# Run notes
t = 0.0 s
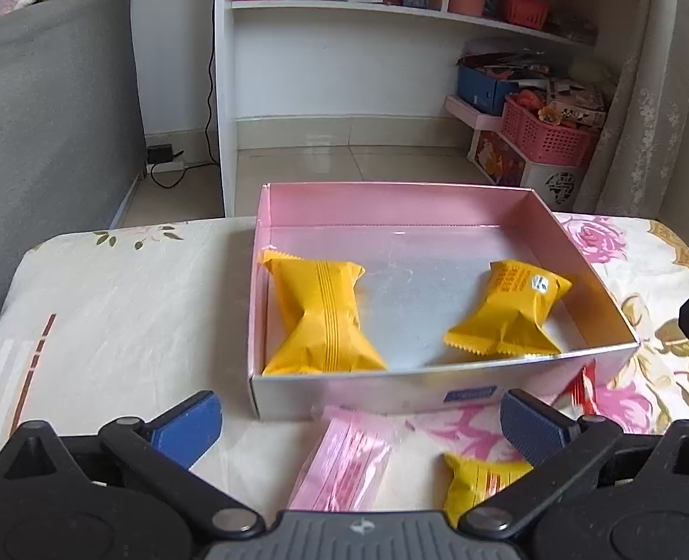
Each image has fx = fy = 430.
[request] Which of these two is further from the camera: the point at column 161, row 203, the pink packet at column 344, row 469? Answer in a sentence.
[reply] It's the point at column 161, row 203.
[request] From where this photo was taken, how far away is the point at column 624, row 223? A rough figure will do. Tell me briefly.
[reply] Roughly 46 centimeters from the viewpoint.
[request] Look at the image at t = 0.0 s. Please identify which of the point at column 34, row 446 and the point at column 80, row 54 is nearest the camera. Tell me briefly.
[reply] The point at column 34, row 446, I think.
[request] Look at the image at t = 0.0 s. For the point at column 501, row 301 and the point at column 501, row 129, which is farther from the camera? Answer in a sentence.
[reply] It's the point at column 501, row 129.
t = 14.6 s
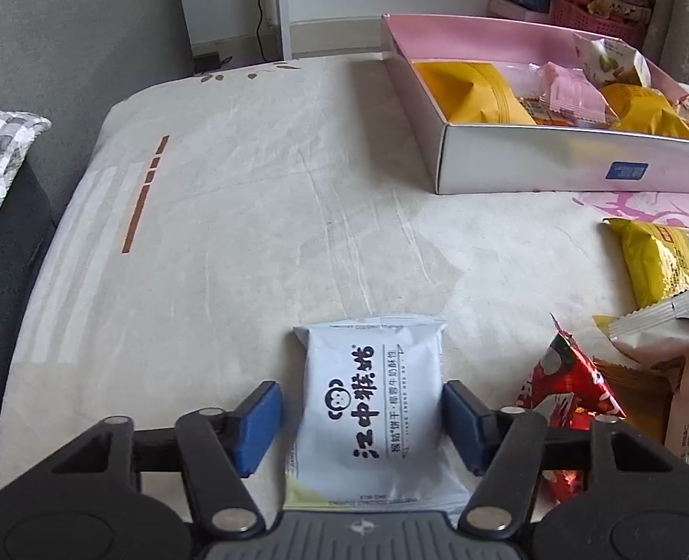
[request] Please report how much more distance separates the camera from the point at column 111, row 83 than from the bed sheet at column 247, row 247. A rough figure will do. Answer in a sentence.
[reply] The point at column 111, row 83 is 28 centimeters farther back.
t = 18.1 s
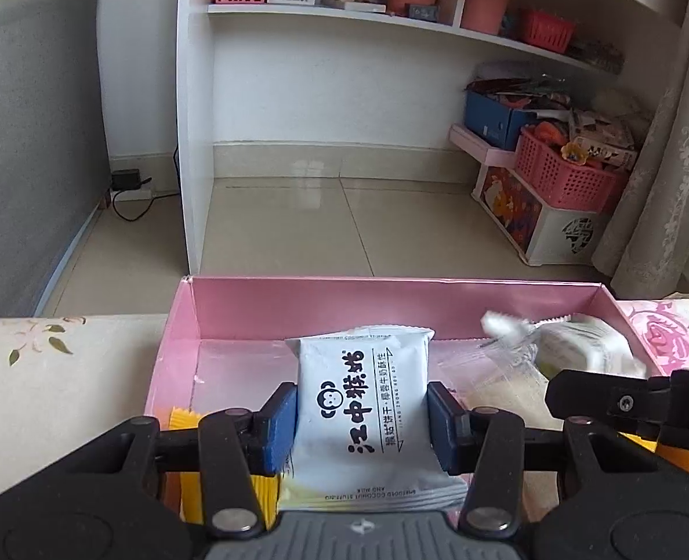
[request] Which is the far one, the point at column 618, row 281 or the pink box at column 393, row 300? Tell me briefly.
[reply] The point at column 618, row 281.
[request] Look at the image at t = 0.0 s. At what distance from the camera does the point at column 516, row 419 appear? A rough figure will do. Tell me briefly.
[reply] Estimated at 12 centimeters.
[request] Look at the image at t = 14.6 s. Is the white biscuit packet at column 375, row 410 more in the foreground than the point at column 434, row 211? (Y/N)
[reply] Y
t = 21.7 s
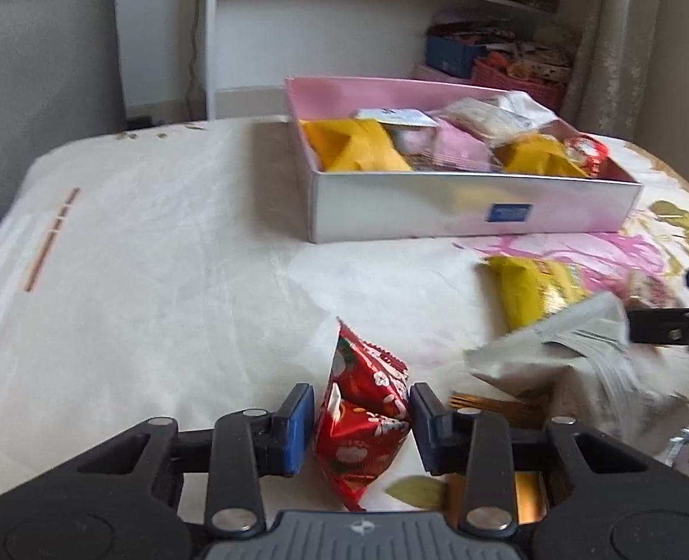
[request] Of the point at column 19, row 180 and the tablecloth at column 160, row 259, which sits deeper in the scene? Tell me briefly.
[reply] Farther: the point at column 19, row 180
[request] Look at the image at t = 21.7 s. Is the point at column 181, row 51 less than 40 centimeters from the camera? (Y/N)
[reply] N
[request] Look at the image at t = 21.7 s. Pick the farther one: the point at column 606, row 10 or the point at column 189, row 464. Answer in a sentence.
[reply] The point at column 606, row 10 is the more distant one.
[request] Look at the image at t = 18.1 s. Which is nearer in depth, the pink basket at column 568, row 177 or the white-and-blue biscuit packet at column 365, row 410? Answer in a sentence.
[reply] The closer one is the white-and-blue biscuit packet.
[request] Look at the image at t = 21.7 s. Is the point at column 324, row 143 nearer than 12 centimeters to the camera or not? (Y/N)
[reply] N
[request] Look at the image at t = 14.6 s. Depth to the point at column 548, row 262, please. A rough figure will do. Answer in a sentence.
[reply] The depth is 20 centimeters.
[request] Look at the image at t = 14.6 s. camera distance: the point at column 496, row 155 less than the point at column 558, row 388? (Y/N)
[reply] N
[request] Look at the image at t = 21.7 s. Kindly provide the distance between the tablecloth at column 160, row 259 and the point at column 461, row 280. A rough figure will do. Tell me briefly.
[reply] Around 17 centimeters.
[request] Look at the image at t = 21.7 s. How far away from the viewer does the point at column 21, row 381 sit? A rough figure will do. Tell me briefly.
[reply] Maybe 16 centimeters.
